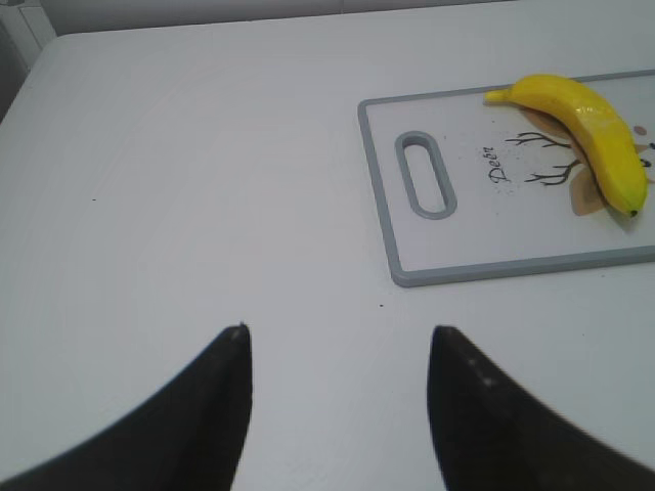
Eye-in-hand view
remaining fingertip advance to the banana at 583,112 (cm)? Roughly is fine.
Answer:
Approx. 37 cm.
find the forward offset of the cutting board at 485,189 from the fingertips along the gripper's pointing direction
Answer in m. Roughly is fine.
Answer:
Approx. 0.33 m.
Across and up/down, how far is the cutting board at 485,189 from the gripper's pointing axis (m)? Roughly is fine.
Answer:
0.13 m to the right, then 0.05 m down.
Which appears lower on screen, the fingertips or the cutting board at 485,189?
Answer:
The fingertips.
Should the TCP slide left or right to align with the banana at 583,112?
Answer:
Right.
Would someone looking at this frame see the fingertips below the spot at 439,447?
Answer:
No.
